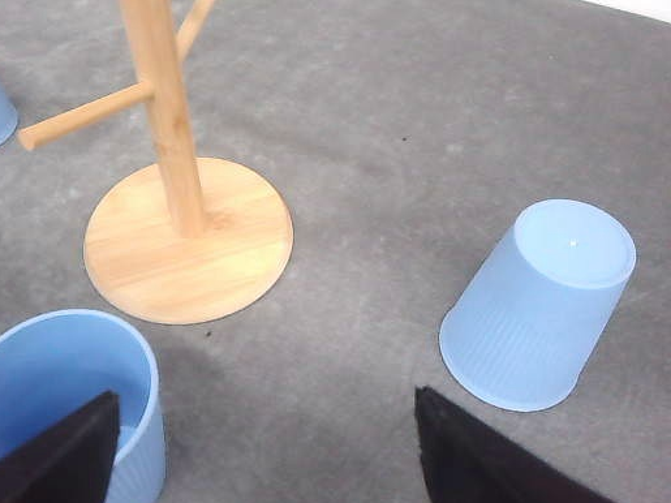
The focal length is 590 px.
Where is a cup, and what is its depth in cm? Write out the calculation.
Location: (520, 334)
Opposite edges: (484, 401), (585, 203)
Apparent size = √((585 − 484)² + (401 − 203)²) = 222 px
Physical size ≈ 12.8 cm
Distance = focal length × physical size ÷ apparent size = 590 × 12.8 ÷ 222 = 34.0 cm
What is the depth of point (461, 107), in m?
0.519
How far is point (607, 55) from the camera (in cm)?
56.0
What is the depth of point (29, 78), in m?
0.559
